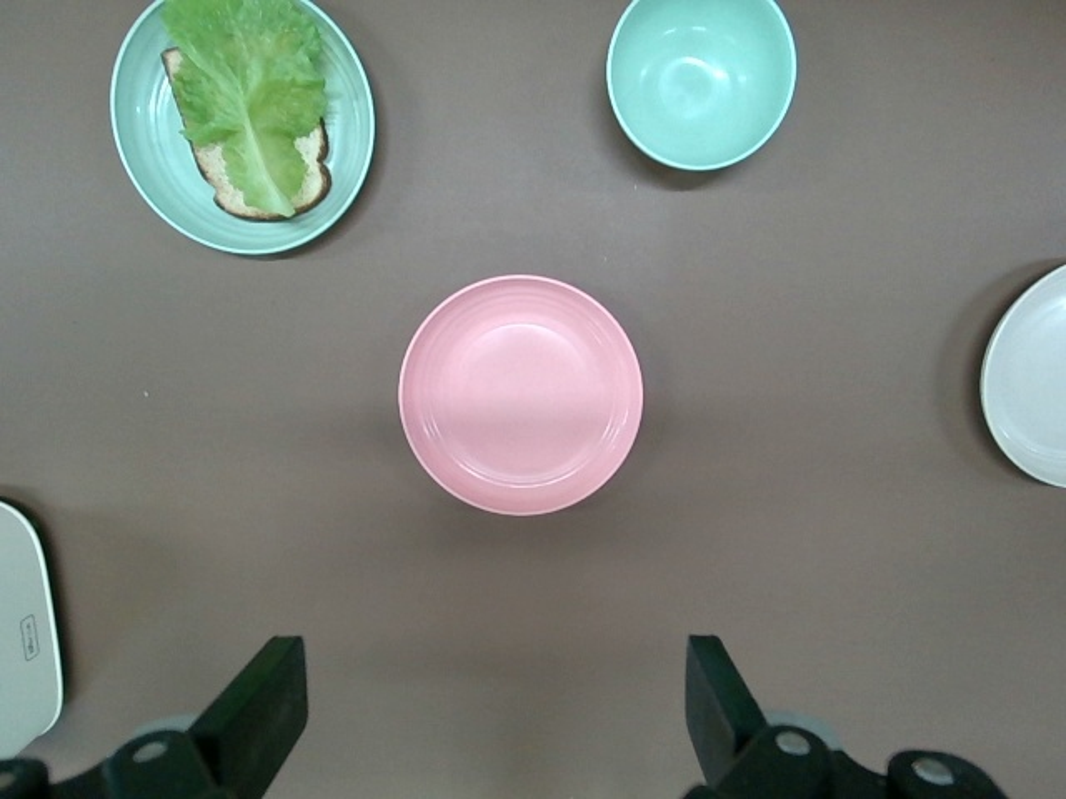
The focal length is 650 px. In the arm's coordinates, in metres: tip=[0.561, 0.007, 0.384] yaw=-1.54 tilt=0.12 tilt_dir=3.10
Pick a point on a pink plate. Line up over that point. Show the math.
Pink plate: pixel (522, 393)
Going straight down, the gripper lands at: (529, 385)
Error right in the image ≈ -0.006 m
Error up in the image ≈ -0.007 m
Image right, in the arm's axes = (cos(yaw), sin(yaw)) = (cos(-1.54), sin(-1.54)) = (0.031, -1.000)
Image up, in the arm's axes = (-sin(yaw), cos(yaw)) = (1.000, 0.031)
Move = error right * image right + error up * image up = -0.006 * (0.031, -1.000) + (-0.007) * (1.000, 0.031) = (-0.007, 0.006) m
Goal = tip + move = (0.561, 0.007) + (-0.007, 0.006) = (0.554, 0.013) m
Distance to move = sqrt((-0.007)^2 + 0.006^2) = 0.009 m
Lined up to begin with (within 0.02 m)? 0.009 < 0.02, so yes
